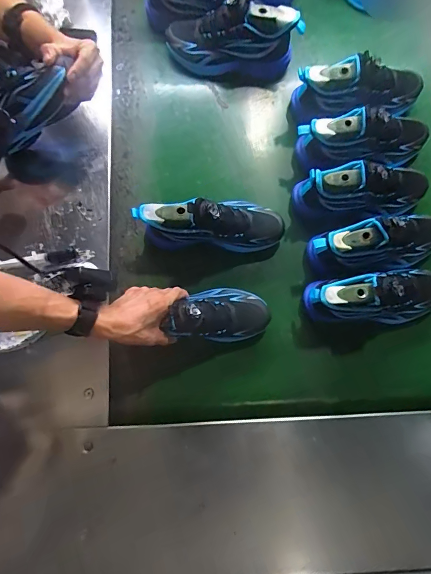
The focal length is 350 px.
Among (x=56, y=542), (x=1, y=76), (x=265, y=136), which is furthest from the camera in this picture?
(x=265, y=136)

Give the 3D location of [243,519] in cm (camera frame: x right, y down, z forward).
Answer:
(4.6, 37.8, 59.6)

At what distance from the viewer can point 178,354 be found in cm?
66.7

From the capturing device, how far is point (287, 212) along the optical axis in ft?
2.333

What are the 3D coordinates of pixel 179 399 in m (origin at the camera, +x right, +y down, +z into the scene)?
(-0.064, 0.200, 0.646)

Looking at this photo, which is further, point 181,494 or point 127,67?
point 127,67

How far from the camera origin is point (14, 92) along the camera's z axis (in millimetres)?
536

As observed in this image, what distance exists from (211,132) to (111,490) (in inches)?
27.35

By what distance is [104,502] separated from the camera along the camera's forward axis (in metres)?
0.603

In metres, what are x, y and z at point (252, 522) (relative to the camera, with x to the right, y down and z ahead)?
(0.059, 0.382, 0.595)

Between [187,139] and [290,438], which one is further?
[187,139]

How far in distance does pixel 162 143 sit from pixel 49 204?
10.17 inches

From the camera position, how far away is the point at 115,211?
2.225 ft

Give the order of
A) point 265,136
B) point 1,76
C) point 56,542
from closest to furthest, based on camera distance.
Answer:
point 1,76
point 56,542
point 265,136

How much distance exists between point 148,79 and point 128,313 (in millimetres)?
531

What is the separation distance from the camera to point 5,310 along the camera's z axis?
0.412m

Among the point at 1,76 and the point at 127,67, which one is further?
the point at 127,67

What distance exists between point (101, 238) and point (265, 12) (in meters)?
0.517

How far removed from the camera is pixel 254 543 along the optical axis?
1.948ft

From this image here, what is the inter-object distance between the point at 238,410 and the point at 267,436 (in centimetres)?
7.1

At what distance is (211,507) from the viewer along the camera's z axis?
603mm

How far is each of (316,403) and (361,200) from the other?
38.3 cm

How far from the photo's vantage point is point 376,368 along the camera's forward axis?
654mm
